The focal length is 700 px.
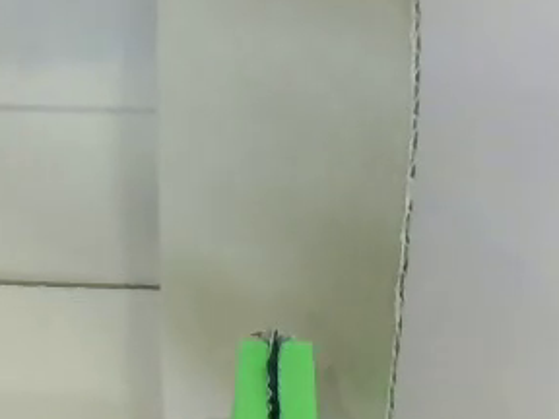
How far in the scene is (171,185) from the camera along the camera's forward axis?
238mm

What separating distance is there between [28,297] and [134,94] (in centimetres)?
12.2

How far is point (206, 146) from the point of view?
23.6cm

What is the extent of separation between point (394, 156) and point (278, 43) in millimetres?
55

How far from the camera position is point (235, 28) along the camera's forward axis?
0.745 ft

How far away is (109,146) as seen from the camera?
1.117ft

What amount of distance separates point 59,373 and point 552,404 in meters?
0.286

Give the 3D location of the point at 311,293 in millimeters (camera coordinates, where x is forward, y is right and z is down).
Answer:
(249, 11, 30)

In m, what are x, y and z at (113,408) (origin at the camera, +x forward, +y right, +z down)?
(0.374, -0.091, 0.111)

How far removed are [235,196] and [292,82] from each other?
43 mm

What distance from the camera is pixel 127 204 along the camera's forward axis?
0.348 meters

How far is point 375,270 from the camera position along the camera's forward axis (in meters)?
0.248

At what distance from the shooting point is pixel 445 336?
37.6 cm

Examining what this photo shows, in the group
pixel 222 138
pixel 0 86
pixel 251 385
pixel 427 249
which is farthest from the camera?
pixel 427 249

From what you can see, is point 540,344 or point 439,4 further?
point 540,344

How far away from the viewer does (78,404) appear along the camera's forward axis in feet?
1.220

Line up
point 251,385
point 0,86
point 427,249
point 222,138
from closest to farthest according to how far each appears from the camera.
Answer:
point 251,385, point 222,138, point 0,86, point 427,249

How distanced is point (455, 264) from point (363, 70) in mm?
167

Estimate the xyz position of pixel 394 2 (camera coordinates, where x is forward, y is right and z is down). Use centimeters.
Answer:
(22.8, 3.9, -6.9)

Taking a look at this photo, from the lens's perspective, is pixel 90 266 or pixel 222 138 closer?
pixel 222 138

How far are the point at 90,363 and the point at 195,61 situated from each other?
0.205 metres

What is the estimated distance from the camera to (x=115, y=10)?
32.6 centimetres
